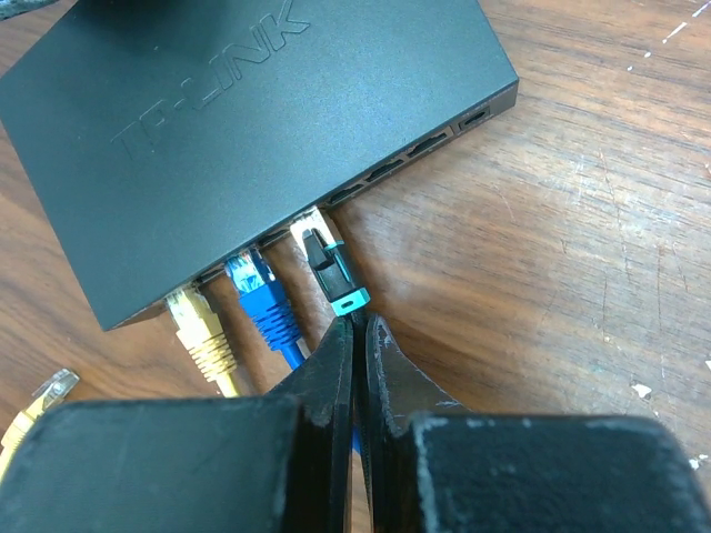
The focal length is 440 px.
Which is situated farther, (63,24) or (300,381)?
(63,24)

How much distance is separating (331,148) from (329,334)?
53mm

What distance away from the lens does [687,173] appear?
0.120 meters

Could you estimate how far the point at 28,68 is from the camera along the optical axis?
15.1 centimetres

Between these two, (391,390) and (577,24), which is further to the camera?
(577,24)

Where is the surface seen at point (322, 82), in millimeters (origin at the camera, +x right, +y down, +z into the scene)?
(-12, -54, 123)

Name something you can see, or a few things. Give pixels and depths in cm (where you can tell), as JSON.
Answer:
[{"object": "teal band", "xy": [354, 300]}, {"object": "flat black switch", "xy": [233, 122], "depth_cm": 13.2}, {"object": "blue plug", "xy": [262, 300], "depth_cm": 14.6}, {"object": "yellow plug", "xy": [200, 324], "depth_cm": 15.5}]

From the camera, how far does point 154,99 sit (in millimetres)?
138

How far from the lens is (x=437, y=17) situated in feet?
0.369

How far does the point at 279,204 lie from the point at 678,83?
11.7 centimetres

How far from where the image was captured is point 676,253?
123 millimetres

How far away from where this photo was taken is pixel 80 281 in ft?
0.510

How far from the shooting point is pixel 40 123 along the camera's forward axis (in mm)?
153

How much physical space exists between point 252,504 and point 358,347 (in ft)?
0.322

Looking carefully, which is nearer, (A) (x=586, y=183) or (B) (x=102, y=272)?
(A) (x=586, y=183)

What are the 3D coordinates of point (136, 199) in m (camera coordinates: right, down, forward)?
(-0.076, -0.025, 0.145)

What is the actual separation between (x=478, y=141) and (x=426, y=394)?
86mm

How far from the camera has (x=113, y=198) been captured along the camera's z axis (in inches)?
5.79
